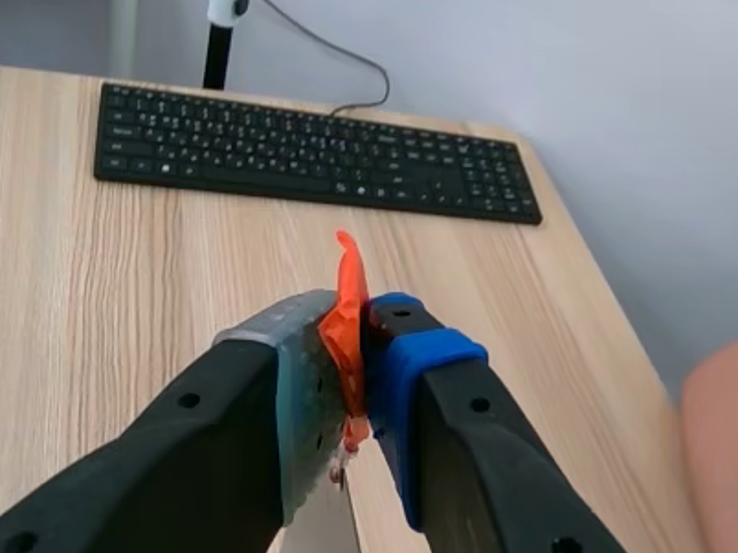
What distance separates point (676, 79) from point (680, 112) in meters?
0.035

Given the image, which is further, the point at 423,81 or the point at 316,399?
the point at 423,81

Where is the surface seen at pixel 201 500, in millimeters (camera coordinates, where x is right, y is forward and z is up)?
(-19, 84, -26)

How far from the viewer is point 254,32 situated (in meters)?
0.929

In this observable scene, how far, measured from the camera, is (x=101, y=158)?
23.51 inches

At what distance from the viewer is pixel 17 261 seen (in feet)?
1.710

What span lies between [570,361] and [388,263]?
0.575ft

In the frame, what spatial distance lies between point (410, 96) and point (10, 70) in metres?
0.421

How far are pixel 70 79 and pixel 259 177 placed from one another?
0.663ft

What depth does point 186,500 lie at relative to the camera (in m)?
0.081

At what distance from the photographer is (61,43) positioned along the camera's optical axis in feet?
3.304

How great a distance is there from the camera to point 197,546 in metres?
0.085

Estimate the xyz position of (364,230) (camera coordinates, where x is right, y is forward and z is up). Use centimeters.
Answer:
(-0.3, 64.2, 4.0)

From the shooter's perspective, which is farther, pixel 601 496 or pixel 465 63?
pixel 465 63

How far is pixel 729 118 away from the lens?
2.273 feet

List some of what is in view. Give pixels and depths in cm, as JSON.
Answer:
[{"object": "orange tag", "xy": [349, 326], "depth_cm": 12.0}]

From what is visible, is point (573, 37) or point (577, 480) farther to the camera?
point (573, 37)

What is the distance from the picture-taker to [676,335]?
2.789 feet
